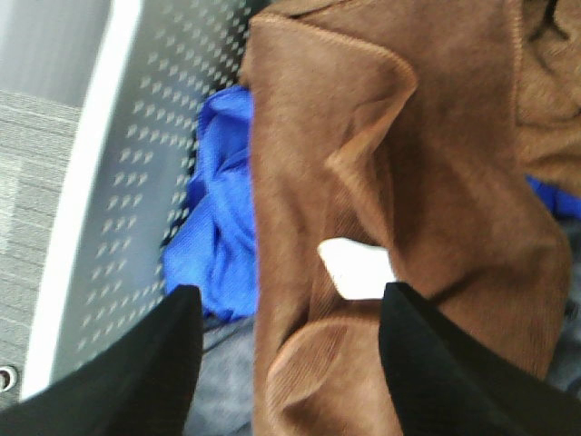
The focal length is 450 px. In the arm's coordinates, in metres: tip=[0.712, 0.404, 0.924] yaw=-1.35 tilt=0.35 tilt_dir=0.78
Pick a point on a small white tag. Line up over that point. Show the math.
Small white tag: pixel (356, 267)
Spot straight below the gripper: (318, 260)
Offset right in the picture ≈ 0.016 m
Offset up in the picture ≈ -0.001 m
Picture right, in the arm's axes = (cos(yaw), sin(yaw)) = (cos(-1.35), sin(-1.35)) = (0.219, -0.976)
Picture up, in the arm's axes = (-sin(yaw), cos(yaw)) = (0.976, 0.219)
Move = offset right × picture right + offset up × picture up = 0.016 × (0.219, -0.976) + (-0.001) × (0.976, 0.219) = (0.003, -0.016) m
Target = tip + move = (0.712, 0.404) + (0.003, -0.016) = (0.715, 0.388) m
Distance to move = √(0.003² + (-0.016)²) = 0.016 m
Lined up before the move (within 0.02 m)? 0.016 < 0.02, so yes
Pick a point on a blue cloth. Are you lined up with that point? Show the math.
Blue cloth: pixel (218, 226)
Spot straight below the gripper: (318, 260)
Offset right in the picture ≈ -0.062 m
Offset up in the picture ≈ 0.007 m
Picture right, in the arm's axes = (cos(yaw), sin(yaw)) = (cos(-1.35), sin(-1.35)) = (0.219, -0.976)
Picture up, in the arm's axes = (-sin(yaw), cos(yaw)) = (0.976, 0.219)
Move = offset right × picture right + offset up × picture up = -0.062 × (0.219, -0.976) + 0.007 × (0.976, 0.219) = (-0.007, 0.062) m
Target = tip + move = (0.712, 0.404) + (-0.007, 0.062) = (0.705, 0.466) m
Distance to move = √((-0.007)² + 0.062²) = 0.062 m
Lined up (within 0.02 m)? 0.062 ≥ 0.02, so no
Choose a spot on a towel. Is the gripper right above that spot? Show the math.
Towel: pixel (364, 154)
Spot straight below the gripper: (318, 260)
Offset right in the picture ≈ 0.018 m
Offset up in the picture ≈ 0.045 m
Picture right, in the arm's axes = (cos(yaw), sin(yaw)) = (cos(-1.35), sin(-1.35)) = (0.219, -0.976)
Picture up, in the arm's axes = (-sin(yaw), cos(yaw)) = (0.976, 0.219)
Move = offset right × picture right + offset up × picture up = 0.018 × (0.219, -0.976) + 0.045 × (0.976, 0.219) = (0.048, -0.008) m
Target = tip + move = (0.712, 0.404) + (0.048, -0.008) = (0.760, 0.396) m
Distance to move = √(0.048² + (-0.008)²) = 0.049 m
Lined up (within 0.02 m)? 0.049 ≥ 0.02, so no
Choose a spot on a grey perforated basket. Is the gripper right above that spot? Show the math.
Grey perforated basket: pixel (154, 154)
Spot straight below the gripper: (318, 260)
Offset right in the picture ≈ -0.080 m
Offset up in the picture ≈ 0.046 m
Picture right, in the arm's axes = (cos(yaw), sin(yaw)) = (cos(-1.35), sin(-1.35)) = (0.219, -0.976)
Picture up, in the arm's axes = (-sin(yaw), cos(yaw)) = (0.976, 0.219)
Move = offset right × picture right + offset up × picture up = -0.080 × (0.219, -0.976) + 0.046 × (0.976, 0.219) = (0.027, 0.088) m
Target = tip + move = (0.712, 0.404) + (0.027, 0.088) = (0.739, 0.492) m
Distance to move = √(0.027² + 0.088²) = 0.092 m
Lined up (within 0.02 m)? 0.092 ≥ 0.02, so no
